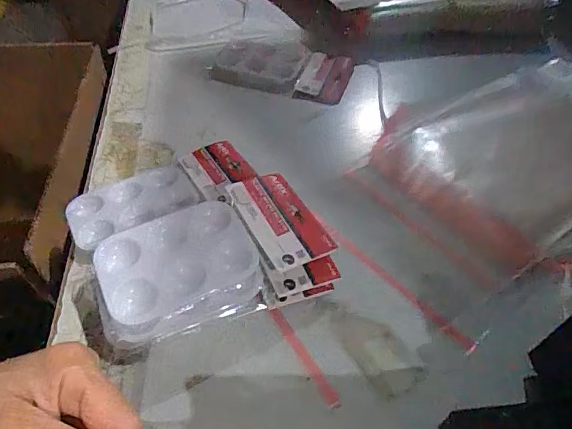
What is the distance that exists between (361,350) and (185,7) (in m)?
0.617

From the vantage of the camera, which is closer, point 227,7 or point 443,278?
point 443,278

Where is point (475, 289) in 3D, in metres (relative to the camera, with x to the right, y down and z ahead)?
(0.172, 0.069, 0.394)

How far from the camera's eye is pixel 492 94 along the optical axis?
56.4 centimetres

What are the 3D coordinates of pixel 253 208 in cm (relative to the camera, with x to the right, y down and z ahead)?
(-2.9, -0.5, 38.6)

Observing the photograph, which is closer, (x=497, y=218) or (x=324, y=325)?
(x=324, y=325)

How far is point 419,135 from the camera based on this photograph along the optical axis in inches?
20.13

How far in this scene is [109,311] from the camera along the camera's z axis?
1.044 ft

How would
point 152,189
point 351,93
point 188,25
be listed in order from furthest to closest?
1. point 188,25
2. point 351,93
3. point 152,189

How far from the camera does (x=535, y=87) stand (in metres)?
0.573

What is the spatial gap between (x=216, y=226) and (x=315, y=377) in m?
0.150

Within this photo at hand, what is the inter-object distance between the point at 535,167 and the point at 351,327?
0.934 feet

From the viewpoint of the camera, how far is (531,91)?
0.566 meters

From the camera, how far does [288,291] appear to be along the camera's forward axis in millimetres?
361

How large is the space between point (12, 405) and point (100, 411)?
0.117ft

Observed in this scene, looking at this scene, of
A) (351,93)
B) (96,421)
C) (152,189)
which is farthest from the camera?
(351,93)

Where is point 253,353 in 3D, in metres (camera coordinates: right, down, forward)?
(-0.027, 0.112, 0.342)

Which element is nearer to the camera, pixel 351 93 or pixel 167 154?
pixel 167 154

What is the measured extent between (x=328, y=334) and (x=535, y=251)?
21.7 cm

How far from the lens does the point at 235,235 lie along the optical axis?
0.365 meters

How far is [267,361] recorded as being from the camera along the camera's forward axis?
341 mm

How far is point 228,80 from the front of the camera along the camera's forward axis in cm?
58.7

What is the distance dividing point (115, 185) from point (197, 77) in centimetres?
22.9
